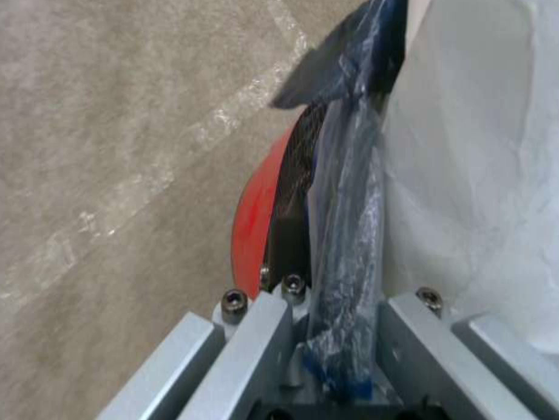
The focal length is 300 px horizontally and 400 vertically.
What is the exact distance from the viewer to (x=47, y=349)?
34.5cm

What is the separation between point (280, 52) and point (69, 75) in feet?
1.18

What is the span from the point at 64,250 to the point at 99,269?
0.05m

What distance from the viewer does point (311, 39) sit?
0.62m

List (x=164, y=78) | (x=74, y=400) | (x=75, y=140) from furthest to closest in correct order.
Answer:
(x=164, y=78) > (x=75, y=140) > (x=74, y=400)

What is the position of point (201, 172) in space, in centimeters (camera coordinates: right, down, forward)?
(-12.1, -4.3, 45.9)

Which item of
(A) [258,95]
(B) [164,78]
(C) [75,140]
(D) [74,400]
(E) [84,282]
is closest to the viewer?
(D) [74,400]

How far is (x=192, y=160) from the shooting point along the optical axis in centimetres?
46.2

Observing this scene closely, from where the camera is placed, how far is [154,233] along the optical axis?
1.362 ft

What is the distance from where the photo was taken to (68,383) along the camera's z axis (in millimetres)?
341

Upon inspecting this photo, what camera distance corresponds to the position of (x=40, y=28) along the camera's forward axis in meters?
0.46

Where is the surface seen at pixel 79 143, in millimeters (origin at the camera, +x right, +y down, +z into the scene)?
(-285, -71, 421)

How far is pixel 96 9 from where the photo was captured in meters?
0.50

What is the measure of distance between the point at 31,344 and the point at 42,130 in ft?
0.71

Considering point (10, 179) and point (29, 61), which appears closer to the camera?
point (10, 179)

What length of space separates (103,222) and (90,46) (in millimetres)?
227

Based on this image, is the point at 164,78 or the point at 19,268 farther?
the point at 164,78

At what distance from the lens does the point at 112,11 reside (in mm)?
506

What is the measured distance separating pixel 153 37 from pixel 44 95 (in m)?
0.18

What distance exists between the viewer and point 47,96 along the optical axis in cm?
42.8

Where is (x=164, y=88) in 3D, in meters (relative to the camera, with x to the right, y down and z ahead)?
(-0.188, -0.148, 0.483)

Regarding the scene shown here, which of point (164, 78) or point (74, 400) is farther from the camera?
point (164, 78)

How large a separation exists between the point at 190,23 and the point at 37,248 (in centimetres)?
36.5
